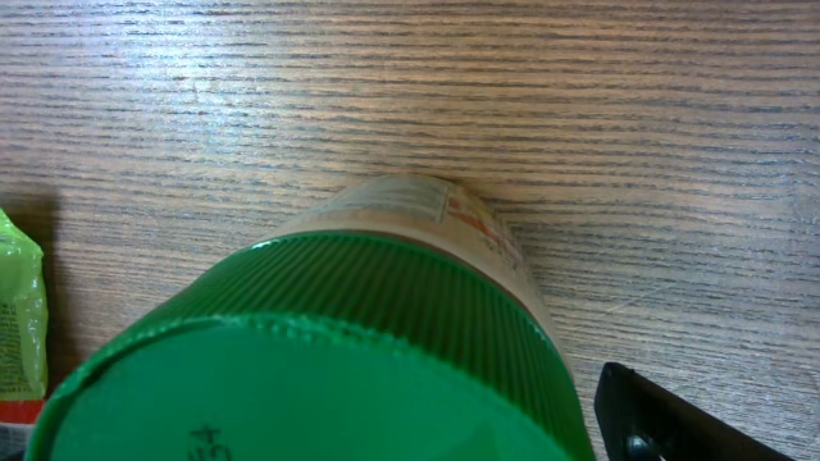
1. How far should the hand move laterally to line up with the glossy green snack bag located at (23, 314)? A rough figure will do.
13 cm to the left
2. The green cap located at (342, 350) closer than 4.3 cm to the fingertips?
no
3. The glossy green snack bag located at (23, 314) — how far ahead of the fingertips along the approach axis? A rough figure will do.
4 cm
